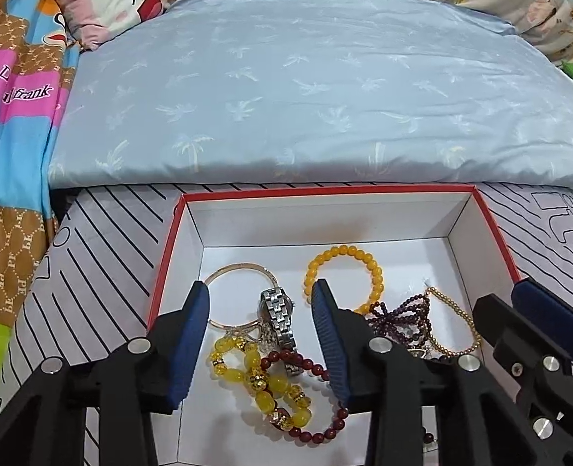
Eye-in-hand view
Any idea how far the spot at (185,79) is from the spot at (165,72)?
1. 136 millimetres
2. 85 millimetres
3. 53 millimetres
3.

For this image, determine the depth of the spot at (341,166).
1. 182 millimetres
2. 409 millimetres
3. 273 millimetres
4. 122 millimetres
3.

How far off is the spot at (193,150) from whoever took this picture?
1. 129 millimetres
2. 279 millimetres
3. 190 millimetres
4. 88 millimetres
2.

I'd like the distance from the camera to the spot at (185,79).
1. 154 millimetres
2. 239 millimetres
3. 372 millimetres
3.

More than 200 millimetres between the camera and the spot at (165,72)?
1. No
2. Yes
2.

